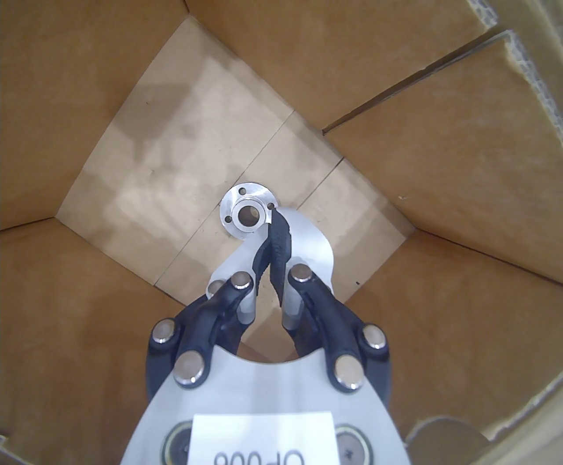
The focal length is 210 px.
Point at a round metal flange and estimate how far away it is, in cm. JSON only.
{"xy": [247, 205], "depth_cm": 18.6}
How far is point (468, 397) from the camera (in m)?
0.103
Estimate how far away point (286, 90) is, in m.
0.159
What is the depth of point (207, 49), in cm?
16.4
